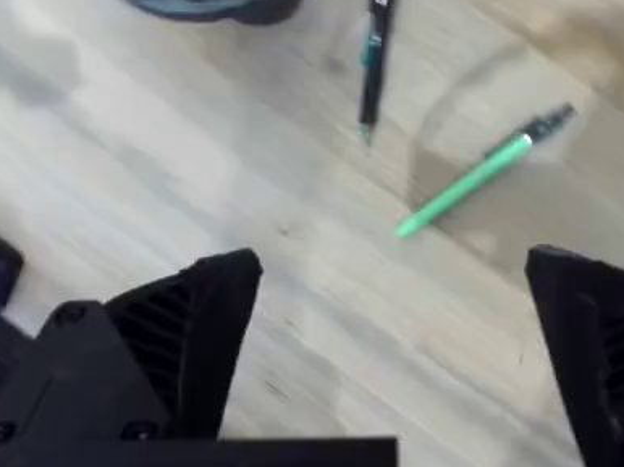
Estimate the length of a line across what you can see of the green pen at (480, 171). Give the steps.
Actual size: about 14.4 cm
Edge pixels: (397, 232), (571, 106)
Size in the image = sqrt((571 - 397)^2 + (232 - 106)^2) = 215 px
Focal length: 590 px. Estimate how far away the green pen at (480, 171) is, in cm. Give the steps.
Depth = focal length * actual size / size in the image = 590 * 14.4 / 215 = 39.5 cm
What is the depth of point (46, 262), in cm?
51.2
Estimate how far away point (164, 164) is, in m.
0.458
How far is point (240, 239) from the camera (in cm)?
46.1
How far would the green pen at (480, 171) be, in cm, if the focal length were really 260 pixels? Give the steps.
Depth = focal length * actual size / size in the image = 260 * 14.4 / 215 = 17.4 cm
